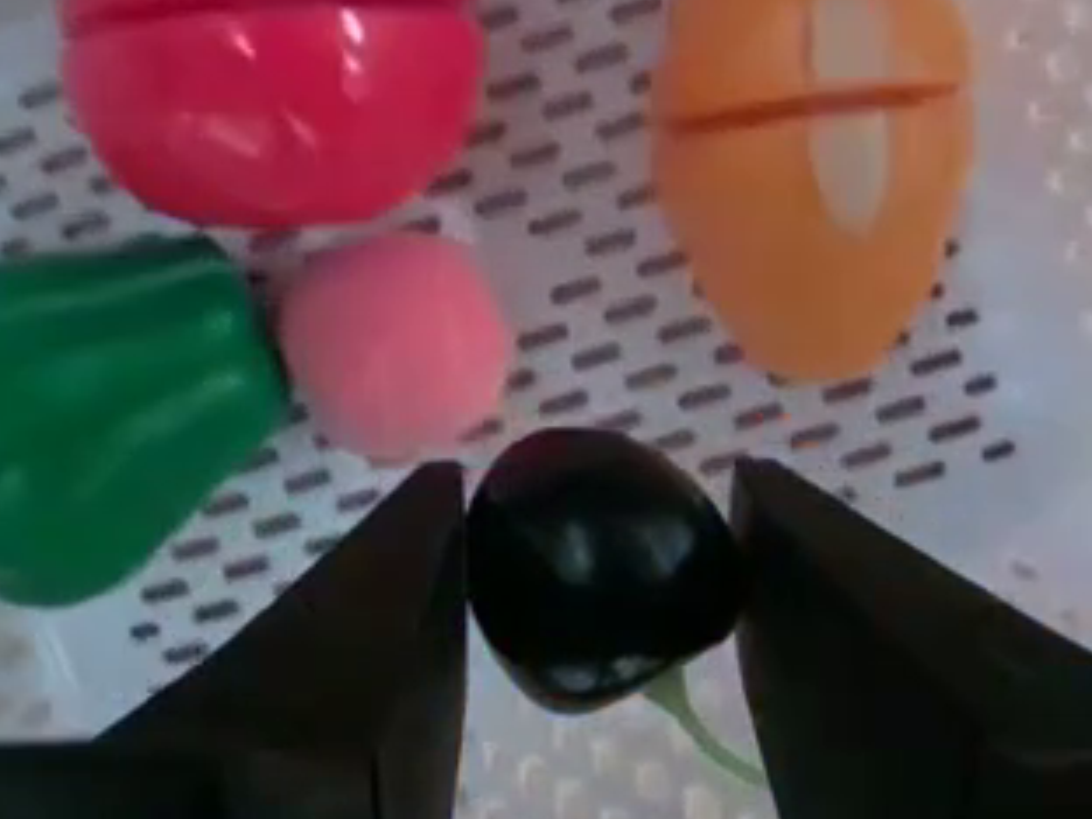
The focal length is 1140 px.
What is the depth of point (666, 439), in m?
0.182
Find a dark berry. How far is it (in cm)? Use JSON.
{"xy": [596, 565], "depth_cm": 9.5}
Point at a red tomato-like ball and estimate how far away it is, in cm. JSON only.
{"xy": [278, 19], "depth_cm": 12.8}
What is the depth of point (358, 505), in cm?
18.7
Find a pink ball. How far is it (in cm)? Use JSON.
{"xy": [397, 341], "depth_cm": 15.7}
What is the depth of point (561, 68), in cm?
17.8
